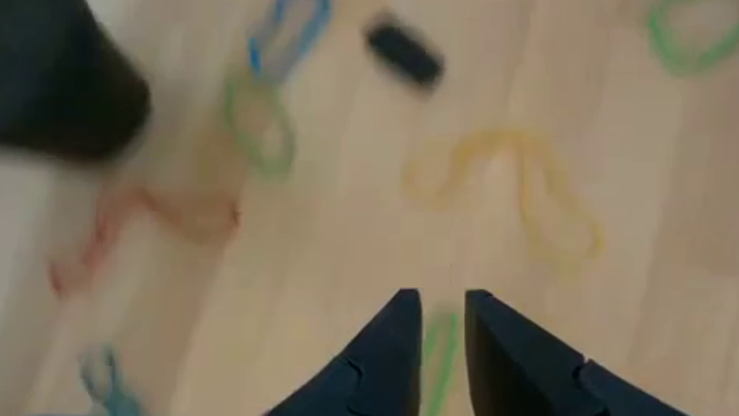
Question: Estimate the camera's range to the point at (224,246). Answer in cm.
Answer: About 32.5 centimeters

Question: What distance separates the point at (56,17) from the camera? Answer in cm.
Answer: About 28.5 centimeters

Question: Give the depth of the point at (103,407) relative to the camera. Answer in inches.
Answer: About 12.5 inches

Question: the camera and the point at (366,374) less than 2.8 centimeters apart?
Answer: No

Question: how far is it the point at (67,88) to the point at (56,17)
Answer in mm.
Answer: About 44 millimeters

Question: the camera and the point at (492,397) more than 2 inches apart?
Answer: Yes

